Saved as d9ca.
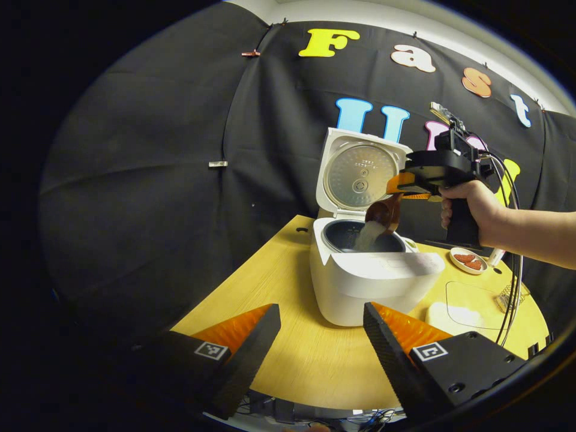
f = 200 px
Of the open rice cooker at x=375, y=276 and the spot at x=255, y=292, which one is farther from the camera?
the spot at x=255, y=292

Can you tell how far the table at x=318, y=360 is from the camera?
23.9 cm

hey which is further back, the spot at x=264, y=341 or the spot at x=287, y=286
the spot at x=287, y=286

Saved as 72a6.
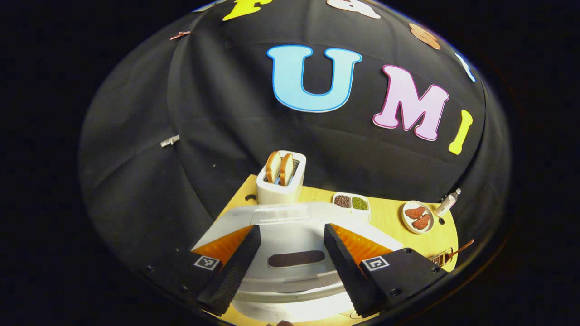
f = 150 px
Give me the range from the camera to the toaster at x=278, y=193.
41.1 cm

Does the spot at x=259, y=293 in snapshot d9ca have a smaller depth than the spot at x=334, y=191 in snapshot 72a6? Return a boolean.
true

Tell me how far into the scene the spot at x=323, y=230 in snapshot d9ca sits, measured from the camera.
43.0 cm

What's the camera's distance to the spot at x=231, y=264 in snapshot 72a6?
7.3 cm

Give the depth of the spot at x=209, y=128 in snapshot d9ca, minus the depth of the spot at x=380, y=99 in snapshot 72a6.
30.4 cm

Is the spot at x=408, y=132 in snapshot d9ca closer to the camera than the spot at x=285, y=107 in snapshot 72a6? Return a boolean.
false

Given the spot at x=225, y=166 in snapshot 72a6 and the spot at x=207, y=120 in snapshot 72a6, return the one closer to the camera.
the spot at x=207, y=120 in snapshot 72a6

